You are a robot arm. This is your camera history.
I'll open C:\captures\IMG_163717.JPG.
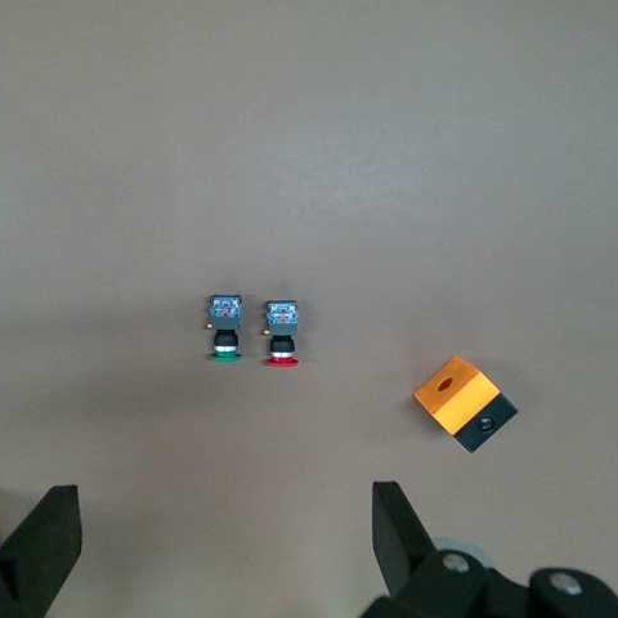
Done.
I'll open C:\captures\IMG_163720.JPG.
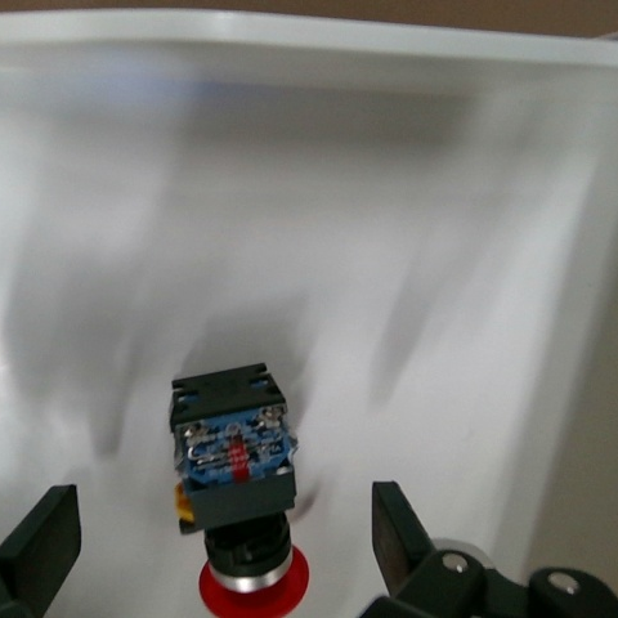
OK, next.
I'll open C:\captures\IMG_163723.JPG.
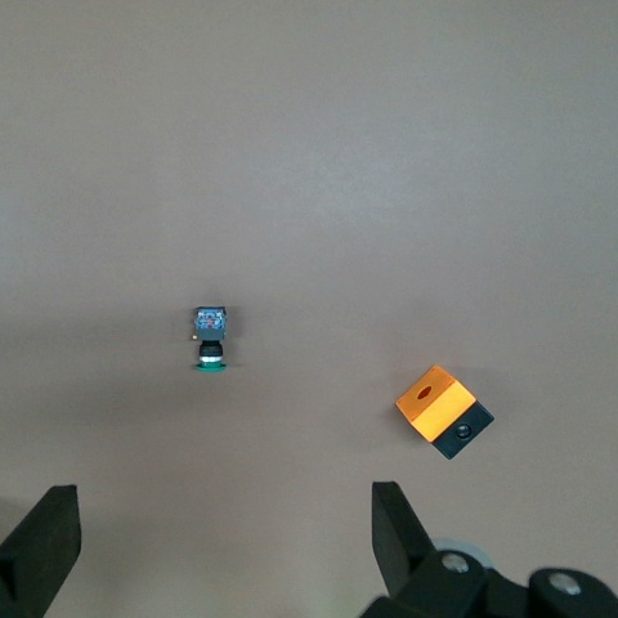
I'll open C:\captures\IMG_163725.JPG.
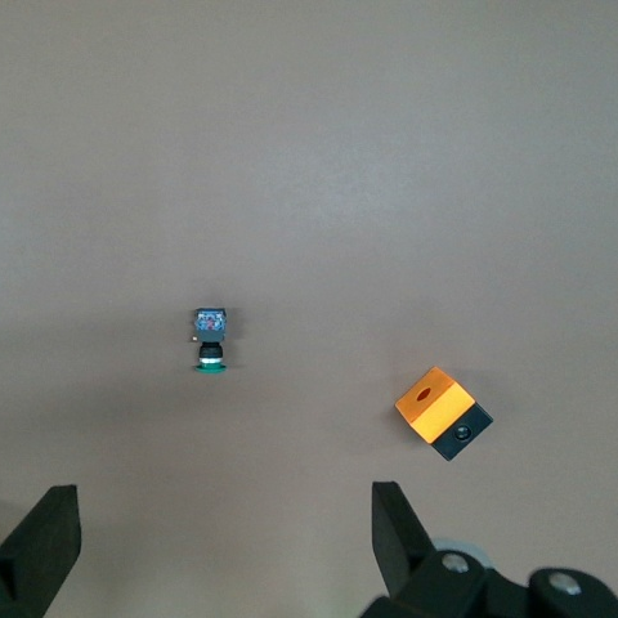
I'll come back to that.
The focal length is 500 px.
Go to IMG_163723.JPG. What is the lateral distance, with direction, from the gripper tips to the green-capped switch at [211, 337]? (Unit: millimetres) About 42 millimeters to the left, I think.
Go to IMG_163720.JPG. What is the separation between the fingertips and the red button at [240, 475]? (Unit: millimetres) Distance is 20 millimeters.
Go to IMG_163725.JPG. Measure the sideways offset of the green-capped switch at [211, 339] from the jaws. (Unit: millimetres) Best guess: 42 millimeters to the left.
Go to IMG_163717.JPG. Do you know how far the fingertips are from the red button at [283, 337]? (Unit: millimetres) Roughly 430 millimeters.
